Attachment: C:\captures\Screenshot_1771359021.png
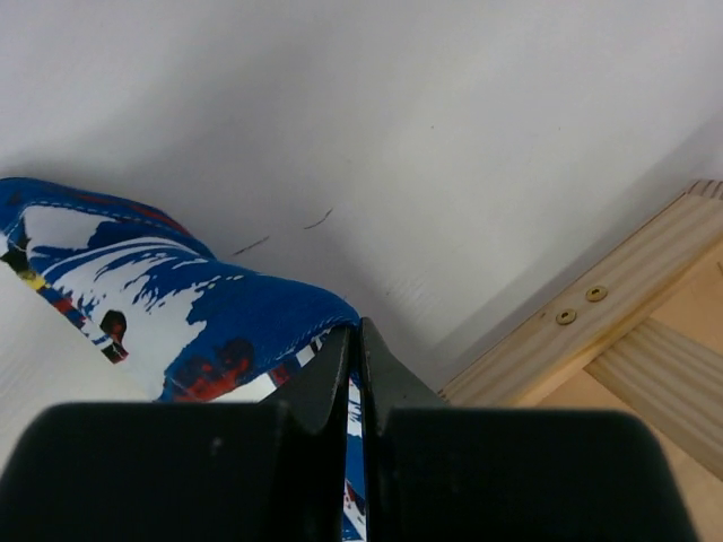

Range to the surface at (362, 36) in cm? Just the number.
22.8
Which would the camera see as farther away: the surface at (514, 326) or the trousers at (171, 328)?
surface at (514, 326)
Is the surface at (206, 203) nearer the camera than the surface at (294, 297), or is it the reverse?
surface at (294, 297)
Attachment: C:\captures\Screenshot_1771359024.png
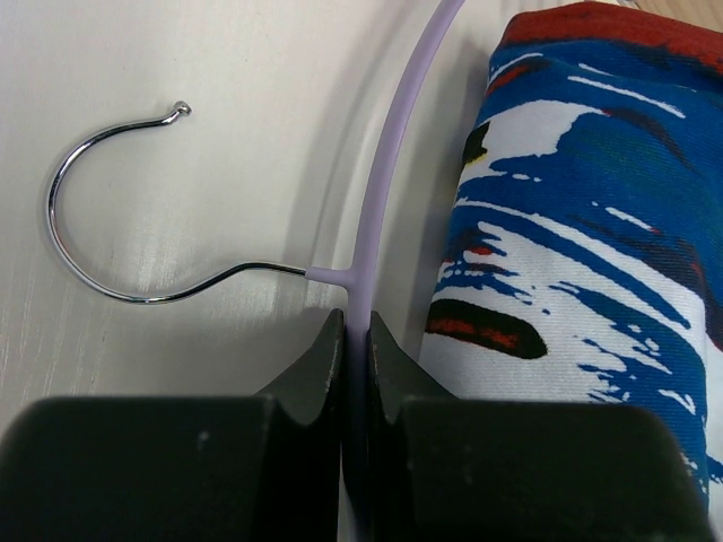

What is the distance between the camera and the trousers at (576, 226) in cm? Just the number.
12.3
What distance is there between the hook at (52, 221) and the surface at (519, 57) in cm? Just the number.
15.4
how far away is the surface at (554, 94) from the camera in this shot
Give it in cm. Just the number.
14.0
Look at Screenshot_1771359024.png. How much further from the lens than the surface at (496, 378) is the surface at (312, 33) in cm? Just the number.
3.5
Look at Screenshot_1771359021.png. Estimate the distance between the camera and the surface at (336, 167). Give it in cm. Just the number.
24.7
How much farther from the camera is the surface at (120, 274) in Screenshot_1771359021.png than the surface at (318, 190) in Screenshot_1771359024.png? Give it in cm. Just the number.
4.5
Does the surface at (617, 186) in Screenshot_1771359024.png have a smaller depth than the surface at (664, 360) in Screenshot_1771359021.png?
Yes
